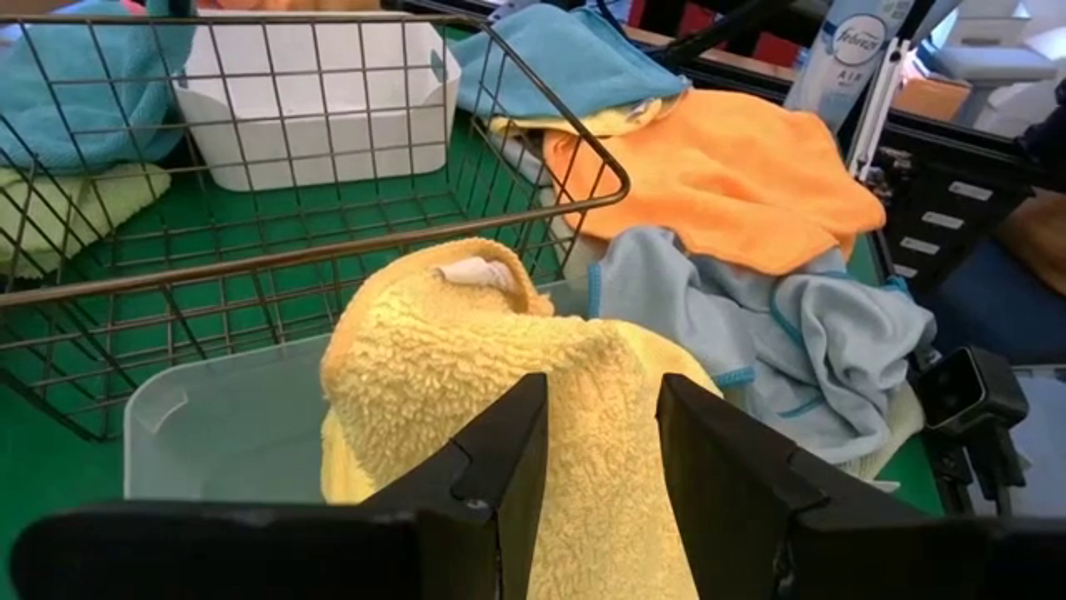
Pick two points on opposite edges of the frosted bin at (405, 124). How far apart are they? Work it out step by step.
Actual size ≈ 17.8 cm
Edge pixels: (178, 100), (453, 104)
Size in pixels = √((453 − 178)² + (104 − 100)²) = 275 px
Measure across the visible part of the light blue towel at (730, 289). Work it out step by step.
Actual size ≈ 17.2 cm
Edge pixels: (632, 228), (893, 391)
Size in pixels = √((893 − 632)² + (391 − 228)²) = 308 px
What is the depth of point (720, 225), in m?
0.373
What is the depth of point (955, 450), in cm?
32.5
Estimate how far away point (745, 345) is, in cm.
27.1
